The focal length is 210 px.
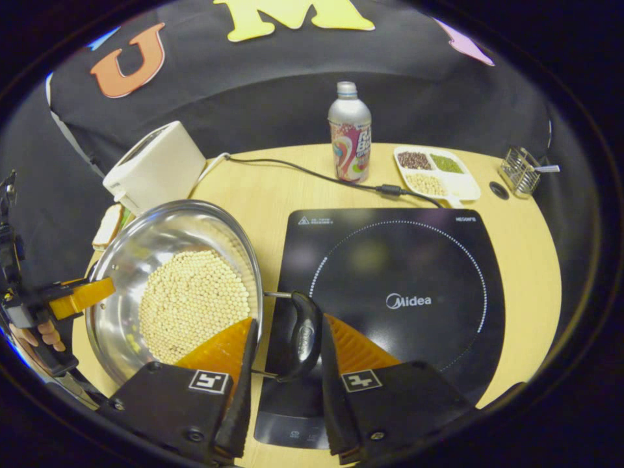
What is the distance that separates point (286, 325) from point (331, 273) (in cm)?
7.2

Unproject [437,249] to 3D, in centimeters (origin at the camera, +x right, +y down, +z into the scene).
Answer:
(14.2, 1.9, 20.5)

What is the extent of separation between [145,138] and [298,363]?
0.525 meters

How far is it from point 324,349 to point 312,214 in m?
0.177

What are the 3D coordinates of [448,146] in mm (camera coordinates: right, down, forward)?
(440, -307, 496)

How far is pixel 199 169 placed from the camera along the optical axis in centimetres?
42.4

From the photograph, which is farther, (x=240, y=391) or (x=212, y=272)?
(x=212, y=272)

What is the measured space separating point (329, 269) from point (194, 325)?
0.163m

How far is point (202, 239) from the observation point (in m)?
0.220

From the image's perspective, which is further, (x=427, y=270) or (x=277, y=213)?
(x=277, y=213)

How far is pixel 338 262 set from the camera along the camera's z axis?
211 mm

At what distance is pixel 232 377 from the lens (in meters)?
0.067

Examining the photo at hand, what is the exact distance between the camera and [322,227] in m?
0.237

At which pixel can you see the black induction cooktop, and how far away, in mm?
[396,286], 189 mm

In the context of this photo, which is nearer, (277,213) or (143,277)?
(143,277)

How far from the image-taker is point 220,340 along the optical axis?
0.329 feet

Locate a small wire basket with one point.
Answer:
(519, 170)

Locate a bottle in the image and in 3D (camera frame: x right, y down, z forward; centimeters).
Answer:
[350, 133], at (5.8, -15.8, 25.9)

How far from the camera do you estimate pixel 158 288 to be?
21.0cm

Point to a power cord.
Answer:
(308,172)

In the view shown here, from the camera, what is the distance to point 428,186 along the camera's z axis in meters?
0.310
